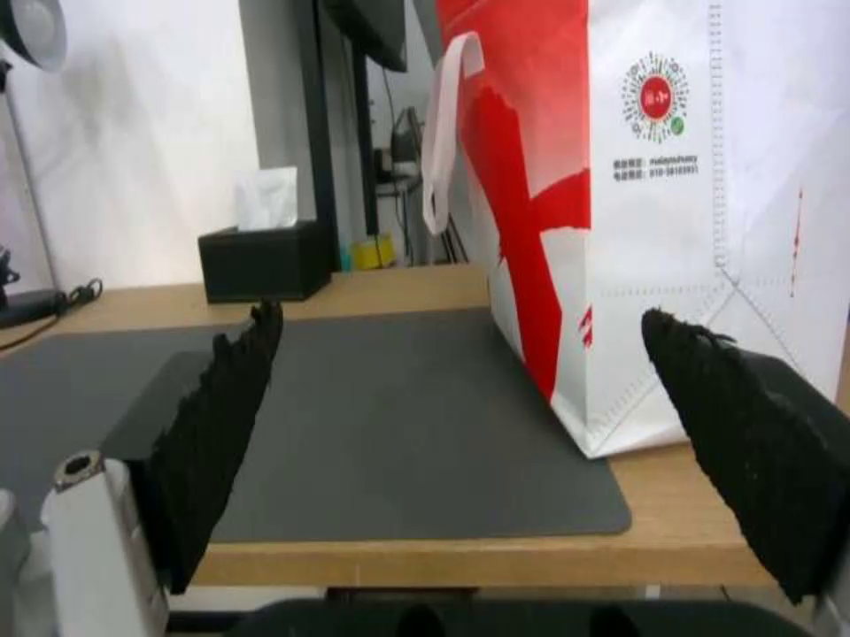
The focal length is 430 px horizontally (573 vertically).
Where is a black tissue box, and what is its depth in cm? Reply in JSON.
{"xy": [282, 264], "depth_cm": 75.2}
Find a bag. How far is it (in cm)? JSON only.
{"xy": [656, 144], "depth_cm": 29.4}
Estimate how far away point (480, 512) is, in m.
0.31
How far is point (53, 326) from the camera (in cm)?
74.1
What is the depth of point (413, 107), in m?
2.85
